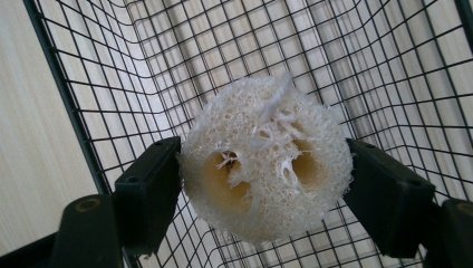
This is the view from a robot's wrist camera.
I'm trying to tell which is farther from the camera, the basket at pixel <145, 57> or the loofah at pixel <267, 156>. the basket
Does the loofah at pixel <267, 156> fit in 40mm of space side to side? no
